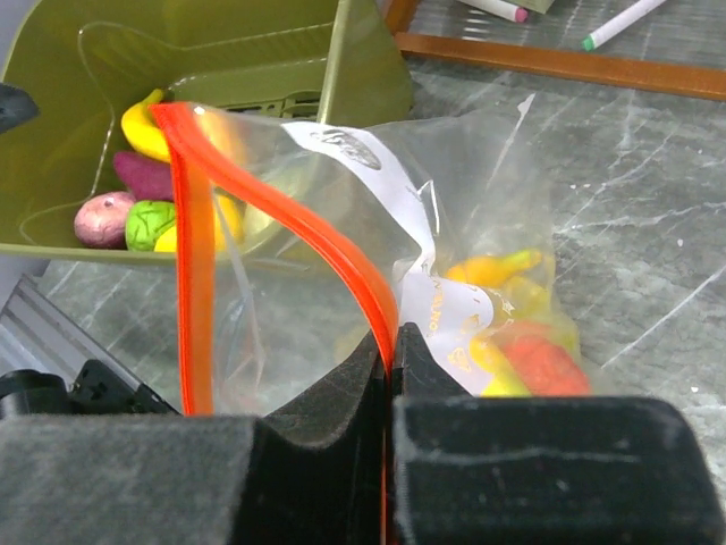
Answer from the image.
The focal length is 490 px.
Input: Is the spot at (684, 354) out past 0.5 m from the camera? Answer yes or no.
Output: no
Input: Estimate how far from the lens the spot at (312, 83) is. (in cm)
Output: About 52.4 cm from the camera.
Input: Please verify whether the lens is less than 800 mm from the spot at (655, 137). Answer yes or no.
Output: yes
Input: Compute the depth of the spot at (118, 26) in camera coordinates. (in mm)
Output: 534 mm.
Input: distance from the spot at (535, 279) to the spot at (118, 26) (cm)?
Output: approx 49.3 cm
